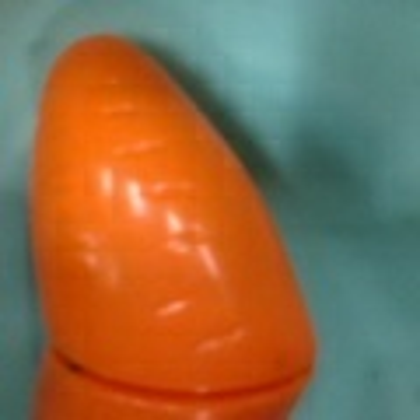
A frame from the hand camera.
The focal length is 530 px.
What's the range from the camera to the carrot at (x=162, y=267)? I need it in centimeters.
The camera is 6.1 cm from the carrot at (x=162, y=267).

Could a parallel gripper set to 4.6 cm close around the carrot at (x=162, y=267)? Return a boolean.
true

